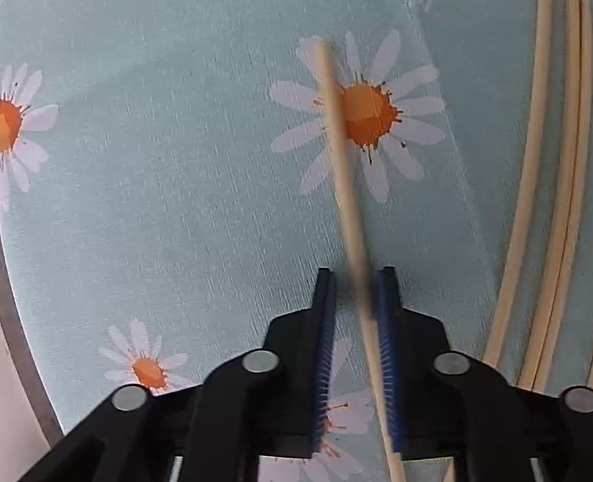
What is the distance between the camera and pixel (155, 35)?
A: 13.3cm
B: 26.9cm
A
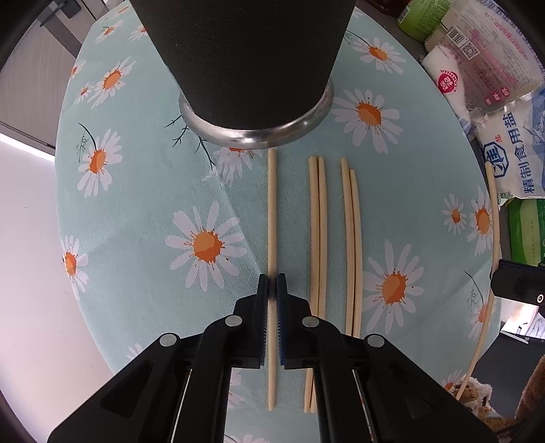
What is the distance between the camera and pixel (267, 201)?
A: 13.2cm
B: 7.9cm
A
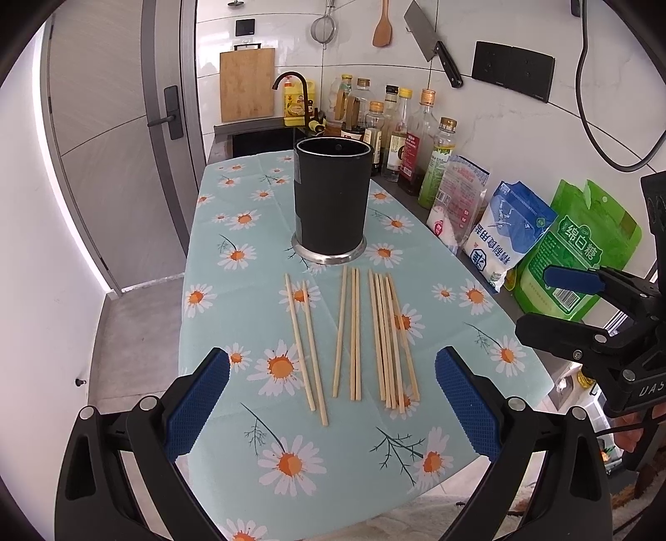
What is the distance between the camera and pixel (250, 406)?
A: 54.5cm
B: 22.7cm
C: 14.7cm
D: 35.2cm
B
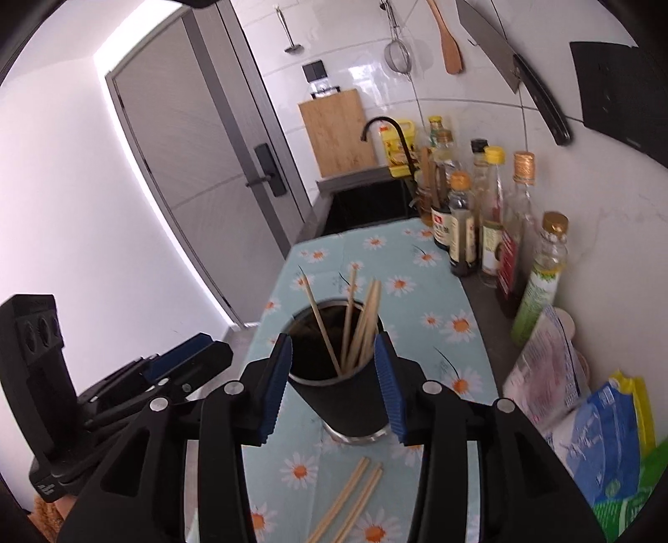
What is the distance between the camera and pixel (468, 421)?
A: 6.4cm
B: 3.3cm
A
